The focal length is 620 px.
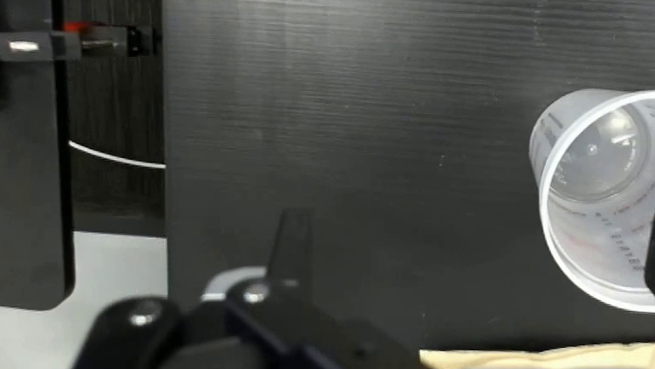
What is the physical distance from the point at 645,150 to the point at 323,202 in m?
0.185

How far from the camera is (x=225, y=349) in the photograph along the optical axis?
4.48 inches

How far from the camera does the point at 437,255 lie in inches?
15.18

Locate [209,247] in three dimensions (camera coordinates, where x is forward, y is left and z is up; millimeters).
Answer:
(405, 75, -40)

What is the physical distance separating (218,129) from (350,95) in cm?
8.3

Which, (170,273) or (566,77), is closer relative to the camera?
(566,77)

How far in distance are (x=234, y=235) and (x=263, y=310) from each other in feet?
0.961

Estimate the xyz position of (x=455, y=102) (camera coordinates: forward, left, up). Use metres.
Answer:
(0.358, -0.075, 0.048)

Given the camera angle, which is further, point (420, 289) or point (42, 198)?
point (42, 198)

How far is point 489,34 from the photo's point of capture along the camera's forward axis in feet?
1.129

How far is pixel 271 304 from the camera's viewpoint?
0.371 feet

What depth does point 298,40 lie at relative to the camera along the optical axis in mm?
360

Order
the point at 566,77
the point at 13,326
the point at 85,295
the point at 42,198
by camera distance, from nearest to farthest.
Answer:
the point at 566,77, the point at 42,198, the point at 13,326, the point at 85,295

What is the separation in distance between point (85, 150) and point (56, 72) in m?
0.920

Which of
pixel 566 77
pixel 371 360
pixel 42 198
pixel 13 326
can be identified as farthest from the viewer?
pixel 13 326

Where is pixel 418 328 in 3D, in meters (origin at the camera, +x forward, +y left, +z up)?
(0.401, -0.059, -0.092)

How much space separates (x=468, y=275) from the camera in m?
0.386

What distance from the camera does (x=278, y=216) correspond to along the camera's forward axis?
393 millimetres

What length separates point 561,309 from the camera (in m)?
0.384

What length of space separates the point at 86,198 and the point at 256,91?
107.2 cm

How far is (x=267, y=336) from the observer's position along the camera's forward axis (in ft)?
0.340

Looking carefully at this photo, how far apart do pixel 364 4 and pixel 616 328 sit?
25.0 centimetres
